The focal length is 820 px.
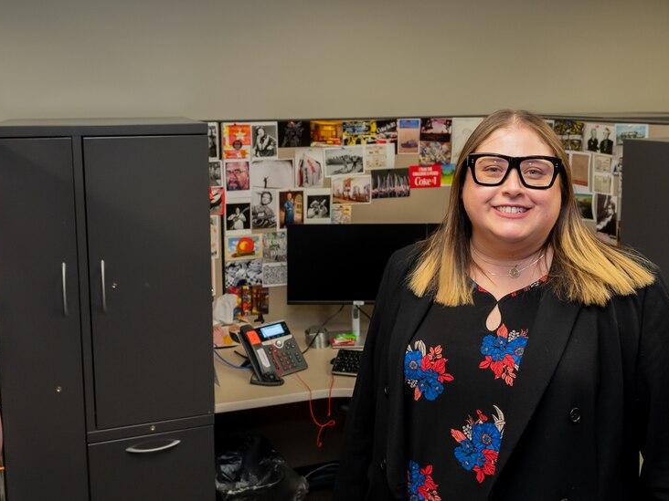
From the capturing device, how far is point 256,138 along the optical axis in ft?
10.1

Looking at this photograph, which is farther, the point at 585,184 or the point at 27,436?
the point at 585,184

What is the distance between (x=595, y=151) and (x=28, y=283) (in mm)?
1982

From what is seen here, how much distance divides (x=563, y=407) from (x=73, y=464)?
158 centimetres

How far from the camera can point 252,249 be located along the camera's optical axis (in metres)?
3.16

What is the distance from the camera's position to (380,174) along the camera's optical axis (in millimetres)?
3246

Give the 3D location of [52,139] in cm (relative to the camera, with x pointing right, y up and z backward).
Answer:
(-78, 31, -225)

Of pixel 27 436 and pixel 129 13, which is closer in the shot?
pixel 27 436

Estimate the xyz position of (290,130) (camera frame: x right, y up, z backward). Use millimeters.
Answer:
(-170, 458, -3132)

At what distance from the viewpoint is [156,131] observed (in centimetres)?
234

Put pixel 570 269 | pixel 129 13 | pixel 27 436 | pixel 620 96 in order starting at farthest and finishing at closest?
pixel 620 96 → pixel 129 13 → pixel 27 436 → pixel 570 269

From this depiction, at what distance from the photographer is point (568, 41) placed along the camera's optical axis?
350 centimetres

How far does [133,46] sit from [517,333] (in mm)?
1961

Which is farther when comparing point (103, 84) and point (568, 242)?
point (103, 84)

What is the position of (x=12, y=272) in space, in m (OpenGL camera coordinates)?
(-0.90, -0.06, -2.28)

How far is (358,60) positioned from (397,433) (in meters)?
1.97

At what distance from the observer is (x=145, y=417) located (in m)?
2.48

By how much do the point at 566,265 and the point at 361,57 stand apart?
1.89 meters

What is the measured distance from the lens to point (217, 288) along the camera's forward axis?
3.14 m

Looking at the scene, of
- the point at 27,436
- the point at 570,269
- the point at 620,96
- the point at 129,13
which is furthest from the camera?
the point at 620,96

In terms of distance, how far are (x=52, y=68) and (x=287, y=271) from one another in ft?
3.66

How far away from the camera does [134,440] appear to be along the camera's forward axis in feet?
8.18

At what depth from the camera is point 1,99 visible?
9.12ft
